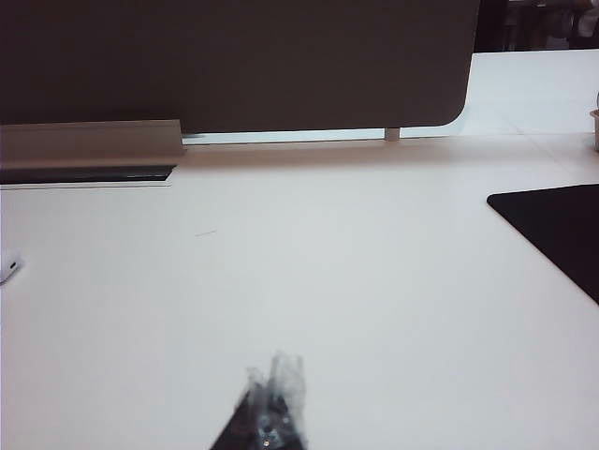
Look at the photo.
Operator: What distance separates the surface at (x=569, y=71) from the camera? Roughly is fine.
Robot: 1053 mm.
Operator: Could you estimate how far the surface at (x=150, y=33) is from the camera? Roughly is fine.
Robot: 600 mm.
Operator: Give the depth of the surface at (x=36, y=159) relative to the camera. Roughly is fine.
Robot: 659 mm.
